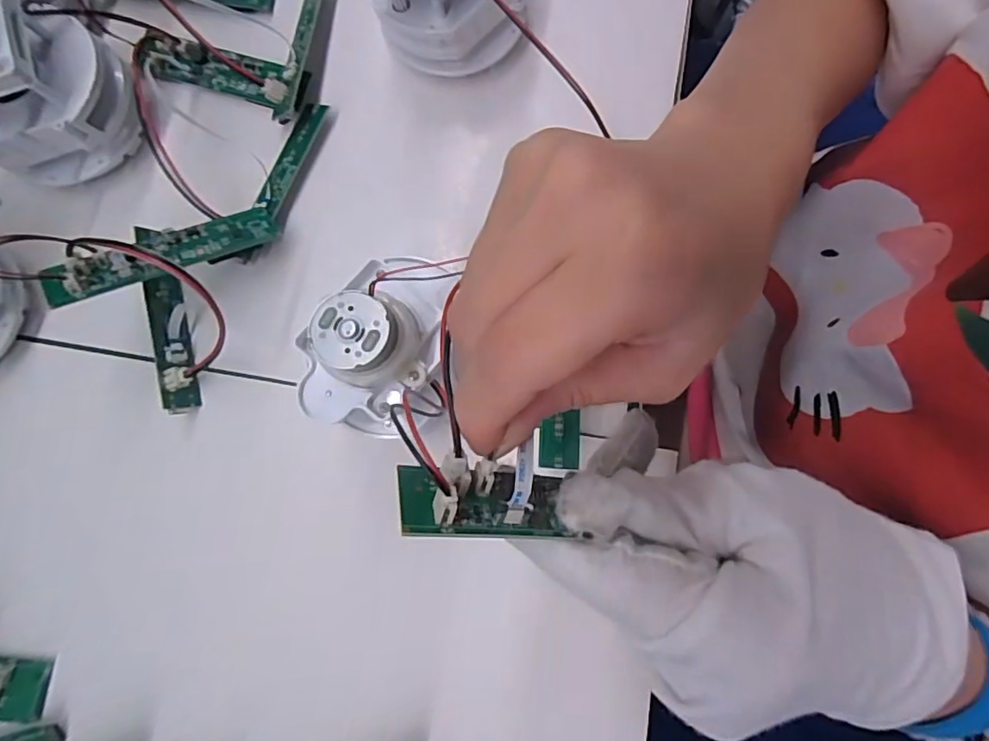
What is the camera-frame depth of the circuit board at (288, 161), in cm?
26.3
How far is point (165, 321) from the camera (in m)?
0.237
